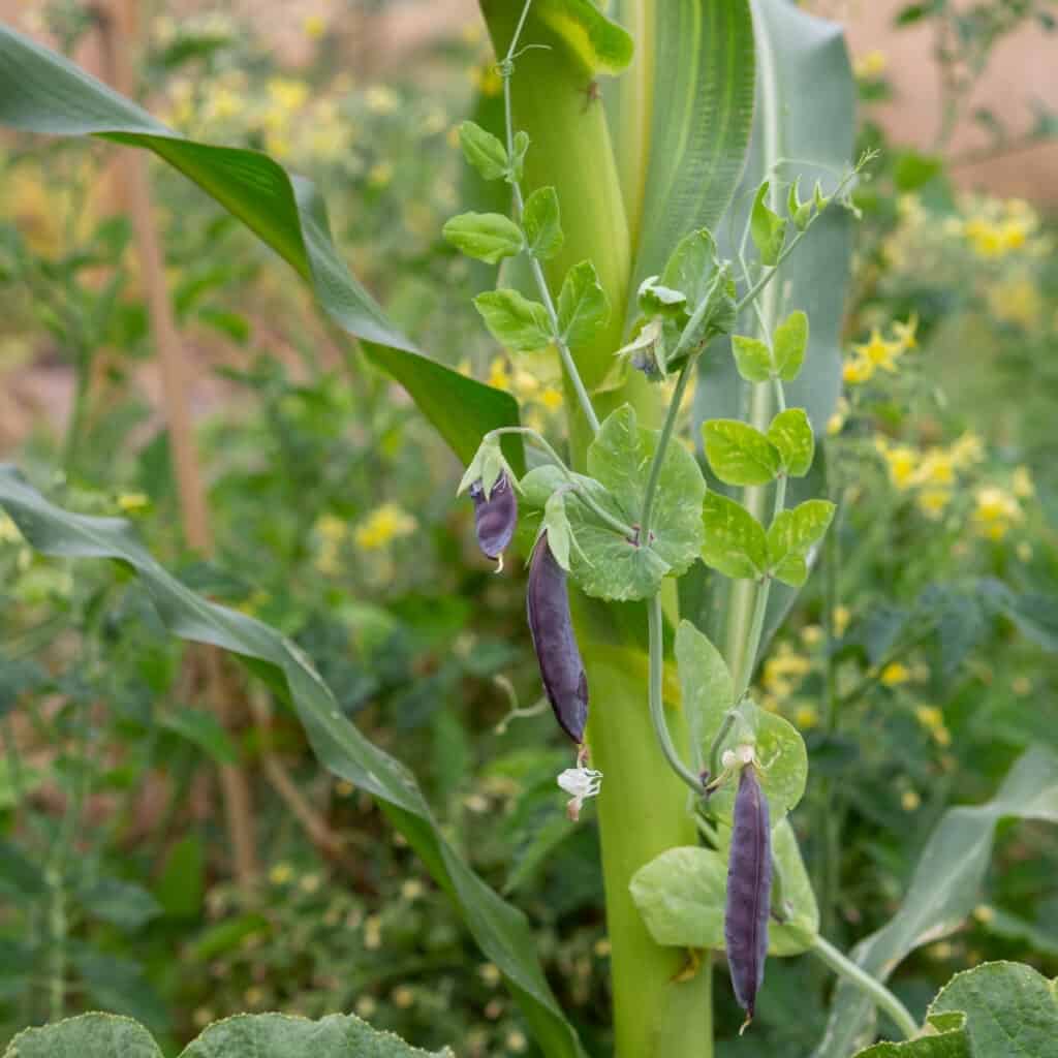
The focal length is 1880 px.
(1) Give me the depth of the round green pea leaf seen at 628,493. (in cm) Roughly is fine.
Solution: 51
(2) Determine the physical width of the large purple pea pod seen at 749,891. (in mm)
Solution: 11
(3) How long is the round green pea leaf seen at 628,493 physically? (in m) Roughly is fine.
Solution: 0.05
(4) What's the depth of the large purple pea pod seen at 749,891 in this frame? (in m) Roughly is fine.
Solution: 0.48
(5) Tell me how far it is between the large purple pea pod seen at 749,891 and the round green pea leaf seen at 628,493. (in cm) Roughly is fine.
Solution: 11
